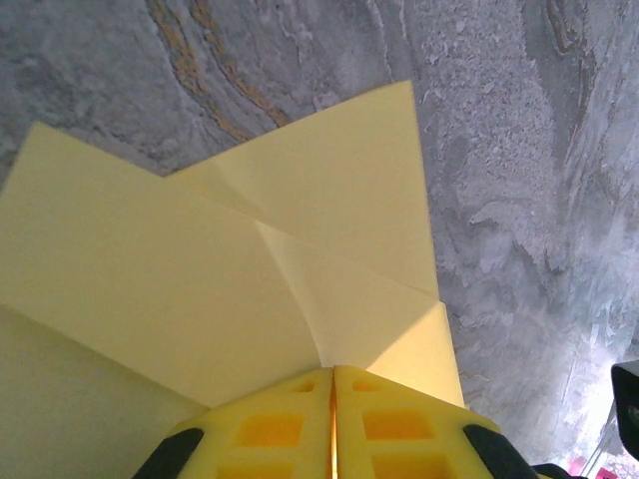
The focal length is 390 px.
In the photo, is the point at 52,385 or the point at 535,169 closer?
the point at 52,385

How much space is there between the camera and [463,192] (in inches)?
4.61

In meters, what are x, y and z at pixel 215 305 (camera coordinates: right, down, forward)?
(-0.019, 0.011, 0.068)

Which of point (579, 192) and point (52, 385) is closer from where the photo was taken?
point (52, 385)

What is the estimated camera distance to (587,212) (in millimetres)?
214

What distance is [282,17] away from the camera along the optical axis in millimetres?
64

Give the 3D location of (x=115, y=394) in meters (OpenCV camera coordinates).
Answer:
(-0.032, 0.024, 0.060)

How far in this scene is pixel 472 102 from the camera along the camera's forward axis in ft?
0.357

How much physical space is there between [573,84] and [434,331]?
0.387ft

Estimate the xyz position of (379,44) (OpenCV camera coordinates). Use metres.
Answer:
(0.011, -0.040, 0.080)

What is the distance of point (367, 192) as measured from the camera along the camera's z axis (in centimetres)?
8.7

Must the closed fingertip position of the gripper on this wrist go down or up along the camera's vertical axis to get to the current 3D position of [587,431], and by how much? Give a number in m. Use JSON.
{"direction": "down", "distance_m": 0.166}

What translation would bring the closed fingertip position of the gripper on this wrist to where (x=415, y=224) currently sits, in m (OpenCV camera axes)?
(0.023, -0.039, 0.010)

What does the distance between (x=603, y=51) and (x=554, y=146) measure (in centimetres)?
5.6

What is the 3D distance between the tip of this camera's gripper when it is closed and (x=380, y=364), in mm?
20

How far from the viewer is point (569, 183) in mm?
182

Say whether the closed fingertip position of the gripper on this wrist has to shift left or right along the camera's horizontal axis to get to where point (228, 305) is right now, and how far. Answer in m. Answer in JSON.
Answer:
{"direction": "left", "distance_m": 0.018}

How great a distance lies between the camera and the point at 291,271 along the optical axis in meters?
0.078

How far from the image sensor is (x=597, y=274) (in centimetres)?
26.6

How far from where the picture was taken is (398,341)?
110 millimetres

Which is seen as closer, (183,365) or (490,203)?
(183,365)

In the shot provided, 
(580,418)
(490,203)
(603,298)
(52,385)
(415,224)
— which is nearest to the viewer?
(52,385)

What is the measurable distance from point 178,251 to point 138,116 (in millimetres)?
20

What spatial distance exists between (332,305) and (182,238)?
0.130ft

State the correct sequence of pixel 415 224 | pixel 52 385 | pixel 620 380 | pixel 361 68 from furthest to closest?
pixel 620 380, pixel 415 224, pixel 361 68, pixel 52 385

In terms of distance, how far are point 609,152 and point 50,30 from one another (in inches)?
10.11

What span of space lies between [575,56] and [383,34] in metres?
0.116
